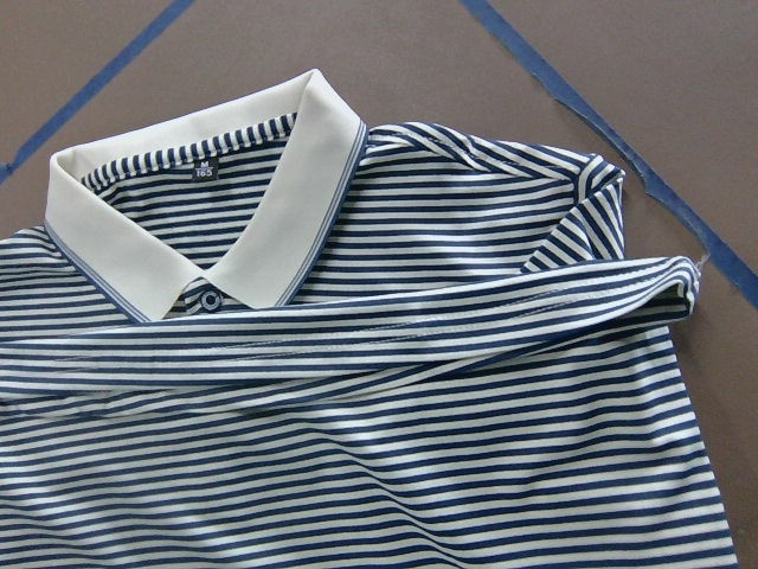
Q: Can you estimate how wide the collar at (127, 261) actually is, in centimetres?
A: About 11.4 cm.
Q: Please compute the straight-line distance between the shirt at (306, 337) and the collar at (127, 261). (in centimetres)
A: About 11.3 cm.
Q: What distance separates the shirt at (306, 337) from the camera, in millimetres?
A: Maybe 274 mm.
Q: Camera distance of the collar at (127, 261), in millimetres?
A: Close to 302 mm.
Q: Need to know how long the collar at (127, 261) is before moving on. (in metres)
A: It's 0.169 m long.
